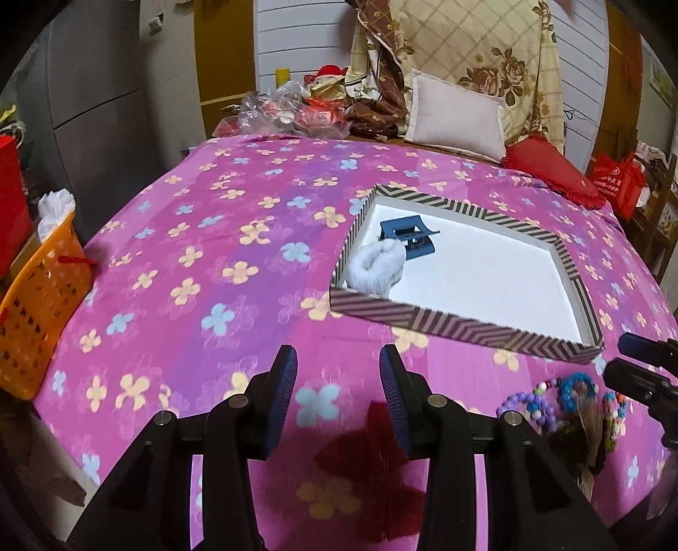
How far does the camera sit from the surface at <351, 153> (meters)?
0.59 meters

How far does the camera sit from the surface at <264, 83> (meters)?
0.91 meters

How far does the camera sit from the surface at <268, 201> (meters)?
0.41 meters

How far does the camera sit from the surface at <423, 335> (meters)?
0.24 meters

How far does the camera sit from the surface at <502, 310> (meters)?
0.26 meters

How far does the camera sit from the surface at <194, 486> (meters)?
0.13 meters

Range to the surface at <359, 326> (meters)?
0.25 meters

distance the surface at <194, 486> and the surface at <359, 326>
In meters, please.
0.21 meters

